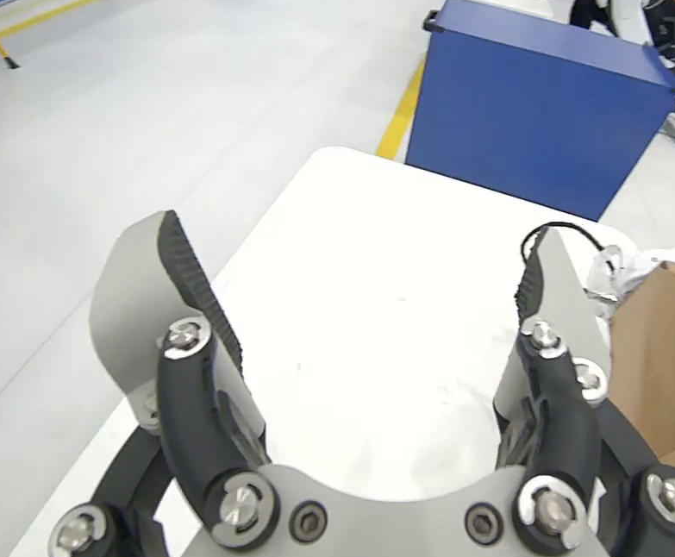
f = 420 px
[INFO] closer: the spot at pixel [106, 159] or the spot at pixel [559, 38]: The spot at pixel [559, 38]
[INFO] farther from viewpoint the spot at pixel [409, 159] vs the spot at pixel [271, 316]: The spot at pixel [409, 159]
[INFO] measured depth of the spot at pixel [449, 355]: 0.505m
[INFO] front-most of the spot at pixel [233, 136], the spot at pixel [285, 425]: The spot at pixel [285, 425]
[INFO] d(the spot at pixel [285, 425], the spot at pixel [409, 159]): 0.944m
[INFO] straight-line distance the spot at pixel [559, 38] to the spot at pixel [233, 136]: 1.437m
